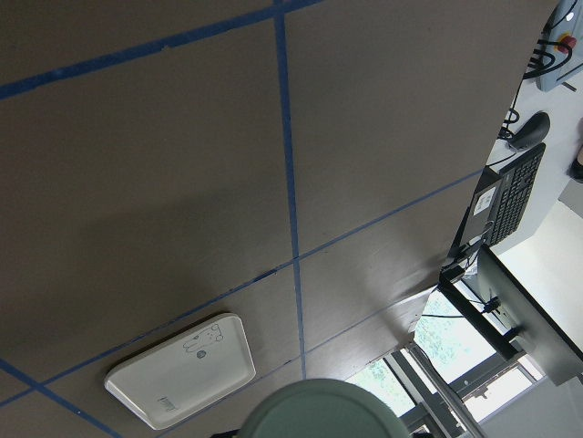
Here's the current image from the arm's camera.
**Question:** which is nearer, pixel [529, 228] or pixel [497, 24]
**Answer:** pixel [497, 24]

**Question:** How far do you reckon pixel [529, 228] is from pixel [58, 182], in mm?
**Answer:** 1625

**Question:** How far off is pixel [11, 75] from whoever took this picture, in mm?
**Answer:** 302

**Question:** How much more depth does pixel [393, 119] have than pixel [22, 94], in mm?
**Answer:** 233

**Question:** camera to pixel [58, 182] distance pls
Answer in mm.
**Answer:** 377

